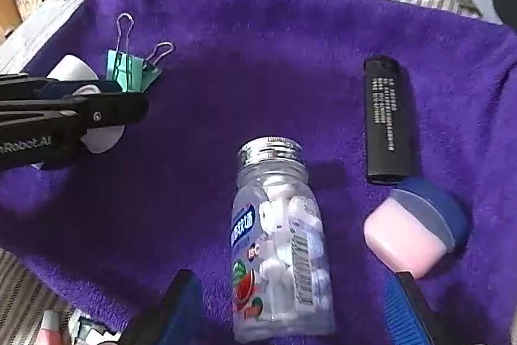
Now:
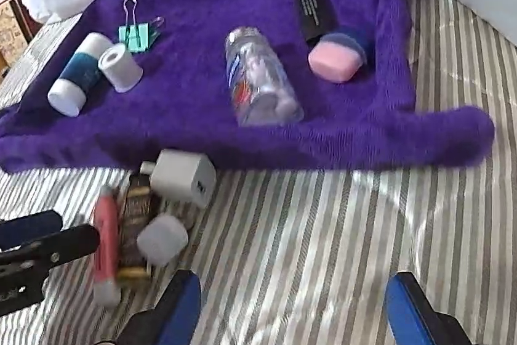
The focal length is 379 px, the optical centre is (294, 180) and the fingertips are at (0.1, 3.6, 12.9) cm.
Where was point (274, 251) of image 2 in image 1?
out of view
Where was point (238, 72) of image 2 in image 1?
[247, 238]
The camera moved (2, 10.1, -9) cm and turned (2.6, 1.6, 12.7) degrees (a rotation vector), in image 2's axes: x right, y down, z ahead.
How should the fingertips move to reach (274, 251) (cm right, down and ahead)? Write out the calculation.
In image 1: out of view, so can't triangulate
Depth ≈ 20.0 cm
Right of the camera = (x − centre x) × depth ÷ focal length = (274 − 294) × 20.0 ÷ 379 = -1.1 cm
Down from the camera = (y − centre y) × depth ÷ focal length = (251 − 180) × 20.0 ÷ 379 = 3.7 cm
From the fingertips = (right, down, depth) − fingertips = (-1.1, 3.7, 20.0) − (0.1, 3.6, 12.9) = (-1.2, 0.1, 7.1) cm
Between the fingers? no
